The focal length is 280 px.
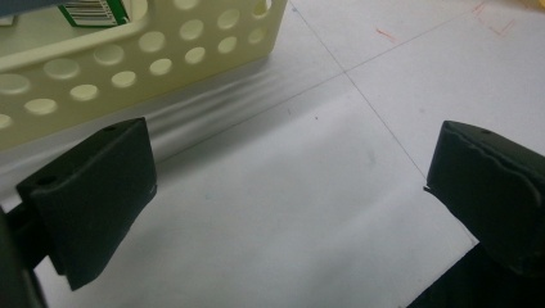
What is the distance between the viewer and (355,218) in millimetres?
128

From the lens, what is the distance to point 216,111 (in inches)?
5.40

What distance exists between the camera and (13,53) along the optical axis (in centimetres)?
13.1

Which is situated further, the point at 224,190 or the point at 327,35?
the point at 327,35

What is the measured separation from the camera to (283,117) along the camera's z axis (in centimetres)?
14.1

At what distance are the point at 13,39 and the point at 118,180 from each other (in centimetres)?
12.4

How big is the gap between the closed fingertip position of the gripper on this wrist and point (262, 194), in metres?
0.03

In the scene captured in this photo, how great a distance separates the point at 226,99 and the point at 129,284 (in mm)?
90

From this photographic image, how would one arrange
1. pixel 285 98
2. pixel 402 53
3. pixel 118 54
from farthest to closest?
pixel 402 53, pixel 285 98, pixel 118 54

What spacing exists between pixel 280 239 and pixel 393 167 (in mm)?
68

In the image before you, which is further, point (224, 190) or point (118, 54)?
point (224, 190)

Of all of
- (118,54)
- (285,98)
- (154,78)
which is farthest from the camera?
(285,98)

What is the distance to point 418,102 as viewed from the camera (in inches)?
6.16

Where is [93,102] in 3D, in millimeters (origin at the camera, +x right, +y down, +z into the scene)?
(-75, -22, 115)

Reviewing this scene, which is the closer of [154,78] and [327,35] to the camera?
[154,78]

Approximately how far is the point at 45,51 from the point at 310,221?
0.12 m

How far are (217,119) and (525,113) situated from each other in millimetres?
180

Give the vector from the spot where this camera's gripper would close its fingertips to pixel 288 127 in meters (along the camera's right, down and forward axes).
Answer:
(0.003, -0.009, 0.032)

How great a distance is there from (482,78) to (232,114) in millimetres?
155

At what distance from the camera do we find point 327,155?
13.7cm

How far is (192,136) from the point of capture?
131mm

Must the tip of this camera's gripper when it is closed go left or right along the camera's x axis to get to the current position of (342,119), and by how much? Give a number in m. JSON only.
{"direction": "right", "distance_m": 0.032}

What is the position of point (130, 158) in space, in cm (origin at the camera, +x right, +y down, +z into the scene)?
(-3.8, 0.1, 7.3)

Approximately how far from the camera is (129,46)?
100 mm

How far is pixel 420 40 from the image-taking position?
0.569 feet

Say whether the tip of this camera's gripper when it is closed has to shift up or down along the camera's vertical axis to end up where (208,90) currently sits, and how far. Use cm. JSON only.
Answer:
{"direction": "up", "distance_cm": 2.8}

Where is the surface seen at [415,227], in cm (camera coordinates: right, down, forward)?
(6.7, 3.5, 13.1)
